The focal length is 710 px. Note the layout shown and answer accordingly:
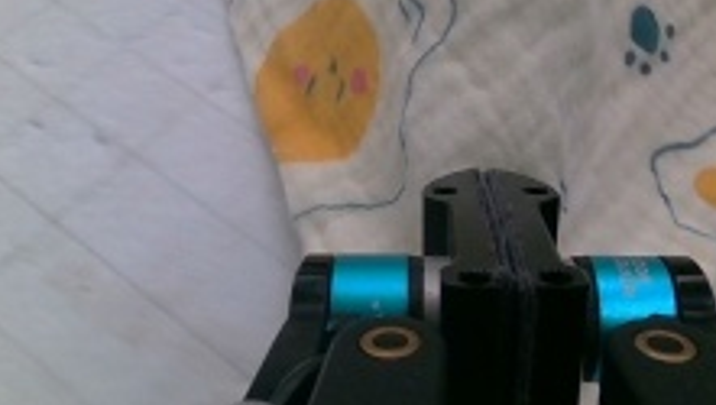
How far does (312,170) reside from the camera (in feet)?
0.438

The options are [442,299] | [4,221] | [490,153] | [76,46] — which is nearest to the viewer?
[442,299]

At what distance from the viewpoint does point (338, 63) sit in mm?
144

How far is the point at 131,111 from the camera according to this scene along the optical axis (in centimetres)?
15.4

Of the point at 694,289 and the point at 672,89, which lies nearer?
the point at 694,289

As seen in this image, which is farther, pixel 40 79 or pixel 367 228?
pixel 40 79

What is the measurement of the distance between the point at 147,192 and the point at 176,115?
0.79 inches

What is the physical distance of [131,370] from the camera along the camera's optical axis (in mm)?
124

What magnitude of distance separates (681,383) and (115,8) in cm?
15.1

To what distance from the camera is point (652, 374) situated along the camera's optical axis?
0.214 feet

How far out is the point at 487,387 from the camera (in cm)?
7.9

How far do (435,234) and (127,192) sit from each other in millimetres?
71

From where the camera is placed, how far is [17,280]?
13.3cm

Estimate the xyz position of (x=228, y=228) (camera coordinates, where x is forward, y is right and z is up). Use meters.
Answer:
(0.139, -0.025, -0.005)

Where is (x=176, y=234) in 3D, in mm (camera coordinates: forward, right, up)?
(138, -34, -6)

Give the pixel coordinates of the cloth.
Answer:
(539, 4)

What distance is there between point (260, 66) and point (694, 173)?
9.5 centimetres

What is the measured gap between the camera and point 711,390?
0.062 metres
